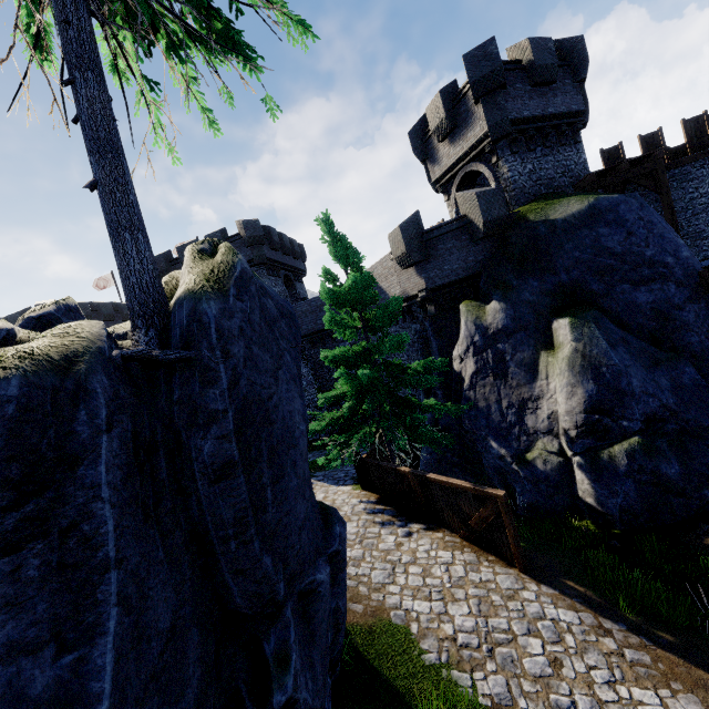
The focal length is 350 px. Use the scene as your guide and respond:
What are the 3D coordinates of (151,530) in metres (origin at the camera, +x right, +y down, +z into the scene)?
(-1.19, 1.03, 2.07)

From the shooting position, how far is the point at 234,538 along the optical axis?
2.38 m

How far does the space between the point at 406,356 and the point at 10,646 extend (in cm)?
2081

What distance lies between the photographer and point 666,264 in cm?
1253

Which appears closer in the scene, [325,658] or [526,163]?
[325,658]

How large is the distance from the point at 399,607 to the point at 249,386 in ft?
24.3

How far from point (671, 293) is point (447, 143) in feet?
40.5

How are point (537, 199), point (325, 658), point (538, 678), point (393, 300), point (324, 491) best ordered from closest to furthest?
1. point (325, 658)
2. point (538, 678)
3. point (393, 300)
4. point (324, 491)
5. point (537, 199)

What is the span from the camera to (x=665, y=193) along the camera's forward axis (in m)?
15.2

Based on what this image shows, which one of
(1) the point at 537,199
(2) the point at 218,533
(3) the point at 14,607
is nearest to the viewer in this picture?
(3) the point at 14,607

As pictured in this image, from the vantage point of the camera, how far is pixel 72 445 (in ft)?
5.94

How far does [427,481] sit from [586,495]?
16.6 feet

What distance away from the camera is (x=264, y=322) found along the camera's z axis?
3088 mm

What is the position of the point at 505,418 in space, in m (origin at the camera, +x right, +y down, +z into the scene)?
(5.50, 2.31, 12.88)

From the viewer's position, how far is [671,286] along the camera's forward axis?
12.2 metres

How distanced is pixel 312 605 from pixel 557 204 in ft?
54.9

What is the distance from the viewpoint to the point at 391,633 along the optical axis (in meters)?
6.97

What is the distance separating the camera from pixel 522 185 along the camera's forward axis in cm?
1612

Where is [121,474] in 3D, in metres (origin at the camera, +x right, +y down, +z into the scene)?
(-1.27, 0.65, 1.93)

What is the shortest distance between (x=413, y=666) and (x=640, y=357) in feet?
35.1

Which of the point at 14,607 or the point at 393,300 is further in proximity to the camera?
the point at 393,300

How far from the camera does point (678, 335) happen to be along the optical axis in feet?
38.5

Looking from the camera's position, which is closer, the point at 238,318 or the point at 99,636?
the point at 99,636
